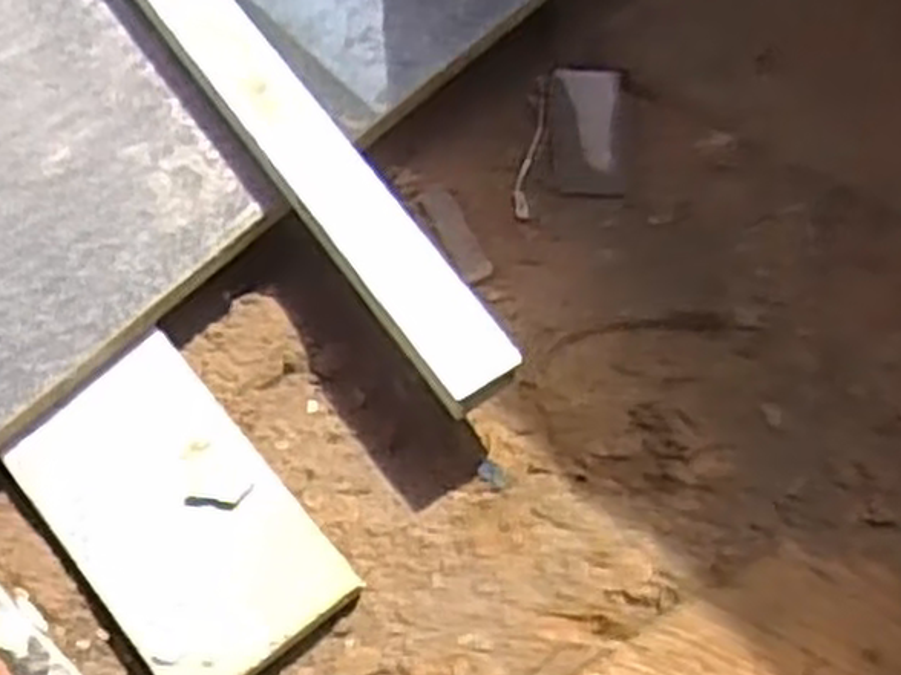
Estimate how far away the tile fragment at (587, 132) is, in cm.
67.9
